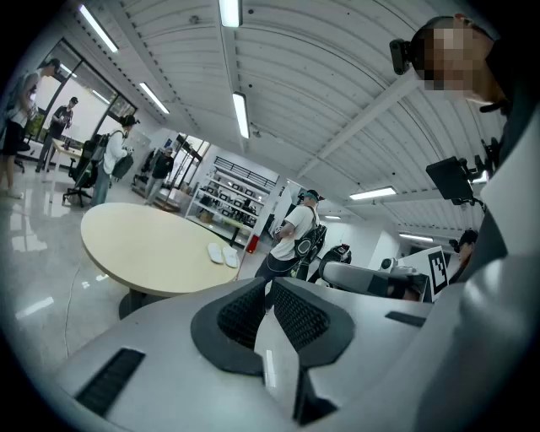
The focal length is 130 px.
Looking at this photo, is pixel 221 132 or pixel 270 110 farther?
pixel 221 132

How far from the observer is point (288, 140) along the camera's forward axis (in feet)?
8.78

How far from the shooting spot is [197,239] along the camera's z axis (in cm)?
86.4

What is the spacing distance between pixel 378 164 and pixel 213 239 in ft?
9.73

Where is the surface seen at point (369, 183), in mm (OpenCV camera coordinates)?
(2427, -791, 2640)

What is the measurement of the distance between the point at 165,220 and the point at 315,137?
2.70m

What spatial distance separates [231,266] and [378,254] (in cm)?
494.7

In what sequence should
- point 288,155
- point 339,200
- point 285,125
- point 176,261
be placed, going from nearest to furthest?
point 176,261, point 285,125, point 288,155, point 339,200

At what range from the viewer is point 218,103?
2.16 metres

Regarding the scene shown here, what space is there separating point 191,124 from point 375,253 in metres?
7.51

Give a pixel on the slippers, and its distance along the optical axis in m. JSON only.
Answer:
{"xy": [224, 254], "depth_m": 0.817}

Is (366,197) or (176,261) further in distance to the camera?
(366,197)

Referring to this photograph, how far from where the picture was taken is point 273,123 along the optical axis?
7.629 feet

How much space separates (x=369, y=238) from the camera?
13.048 ft

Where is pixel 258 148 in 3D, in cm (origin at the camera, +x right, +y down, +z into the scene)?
(-40.4, -208.3, 370.0)

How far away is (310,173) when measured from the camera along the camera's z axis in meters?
3.82

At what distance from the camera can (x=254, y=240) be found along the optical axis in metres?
3.68

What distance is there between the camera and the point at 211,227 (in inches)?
138.15
